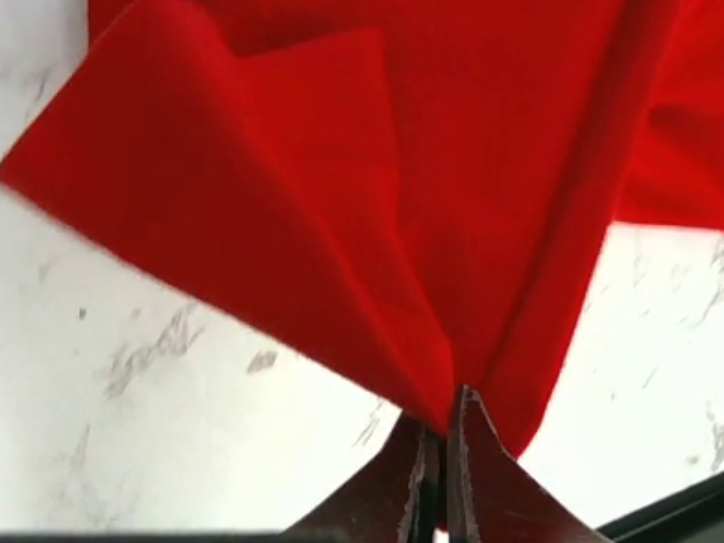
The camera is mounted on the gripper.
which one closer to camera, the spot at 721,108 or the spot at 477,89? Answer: the spot at 477,89
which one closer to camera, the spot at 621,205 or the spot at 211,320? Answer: the spot at 211,320
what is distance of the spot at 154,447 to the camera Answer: ~248 millimetres
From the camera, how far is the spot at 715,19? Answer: ~268 millimetres
